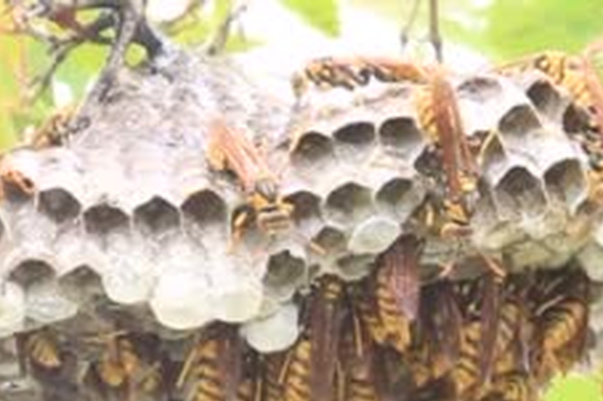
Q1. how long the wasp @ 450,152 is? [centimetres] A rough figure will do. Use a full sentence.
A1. Taking its longest dimension, the wasp @ 450,152 measures about 2 cm.

